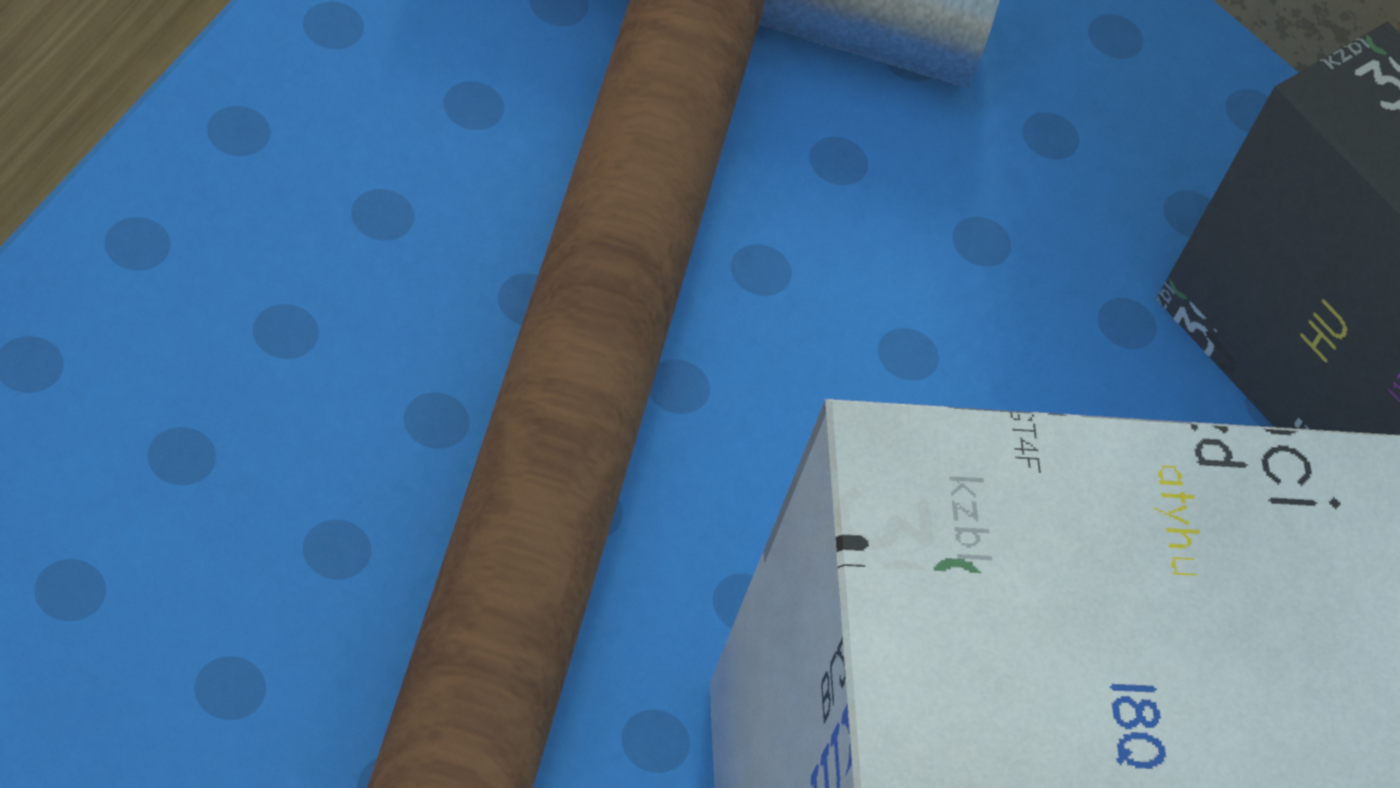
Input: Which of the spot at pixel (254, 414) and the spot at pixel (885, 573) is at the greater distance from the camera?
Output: the spot at pixel (254, 414)
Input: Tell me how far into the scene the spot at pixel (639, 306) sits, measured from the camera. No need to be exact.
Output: 49 cm
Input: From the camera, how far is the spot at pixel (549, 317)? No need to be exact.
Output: 49 cm
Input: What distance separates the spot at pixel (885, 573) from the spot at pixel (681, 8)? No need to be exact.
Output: 17 cm
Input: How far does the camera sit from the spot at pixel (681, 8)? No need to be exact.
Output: 53 cm
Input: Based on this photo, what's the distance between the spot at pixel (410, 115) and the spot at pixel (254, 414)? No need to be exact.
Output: 7 cm
